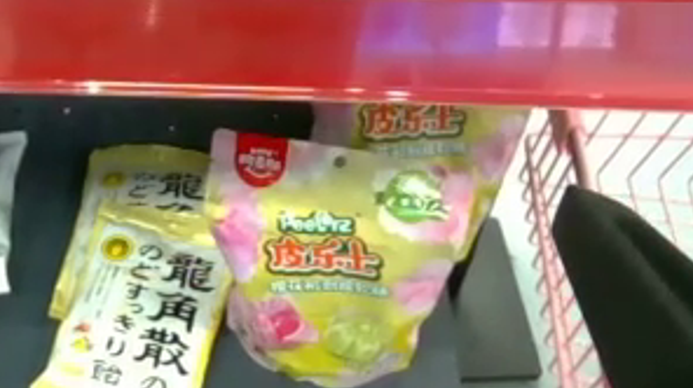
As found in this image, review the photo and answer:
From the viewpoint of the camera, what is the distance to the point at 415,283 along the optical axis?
53.2 centimetres

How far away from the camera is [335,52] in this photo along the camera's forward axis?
26.0cm

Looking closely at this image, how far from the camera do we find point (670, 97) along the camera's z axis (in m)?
0.28

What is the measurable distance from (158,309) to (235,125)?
190mm

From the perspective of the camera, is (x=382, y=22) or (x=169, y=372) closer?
(x=382, y=22)

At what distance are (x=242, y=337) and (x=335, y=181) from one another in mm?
180

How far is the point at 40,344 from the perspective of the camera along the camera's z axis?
596 mm

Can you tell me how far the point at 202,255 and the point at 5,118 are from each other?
0.789ft

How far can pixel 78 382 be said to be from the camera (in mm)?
564

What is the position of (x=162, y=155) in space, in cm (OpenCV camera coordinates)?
(-17.5, -3.6, 71.6)

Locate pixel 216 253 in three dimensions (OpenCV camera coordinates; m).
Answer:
(-0.111, 0.051, 0.645)

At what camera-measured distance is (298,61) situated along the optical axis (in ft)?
0.85

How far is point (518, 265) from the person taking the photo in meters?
1.33

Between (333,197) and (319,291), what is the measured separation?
0.07 metres

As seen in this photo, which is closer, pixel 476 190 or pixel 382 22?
pixel 382 22

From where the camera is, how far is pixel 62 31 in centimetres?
24.6

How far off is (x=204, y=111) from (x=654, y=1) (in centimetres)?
49.1

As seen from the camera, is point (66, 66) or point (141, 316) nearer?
point (66, 66)

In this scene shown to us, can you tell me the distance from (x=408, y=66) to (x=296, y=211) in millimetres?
261

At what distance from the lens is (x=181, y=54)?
0.25 metres

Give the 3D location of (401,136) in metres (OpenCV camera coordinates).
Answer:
(0.039, -0.043, 0.616)
